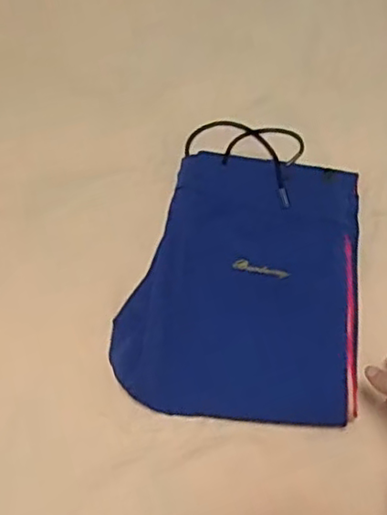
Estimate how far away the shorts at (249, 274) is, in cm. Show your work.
Endpoints: (234, 121), (234, 420)
Real span ≈ 34.6 cm
Span in pixels = 420 - 121 = 299 px
Focal length ≈ 640 px
Depth = focal length · real span / span in pixels = 640 · 34.6 / 299 = 74.1 cm
